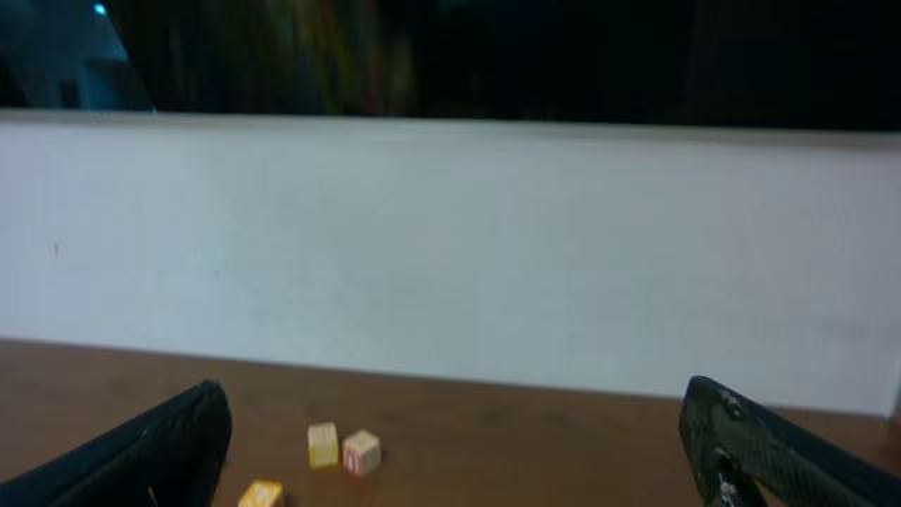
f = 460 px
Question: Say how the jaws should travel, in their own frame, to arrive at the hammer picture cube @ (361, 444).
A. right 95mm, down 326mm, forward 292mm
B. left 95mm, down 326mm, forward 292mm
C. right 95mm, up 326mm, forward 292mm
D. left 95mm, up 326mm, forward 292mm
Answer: B

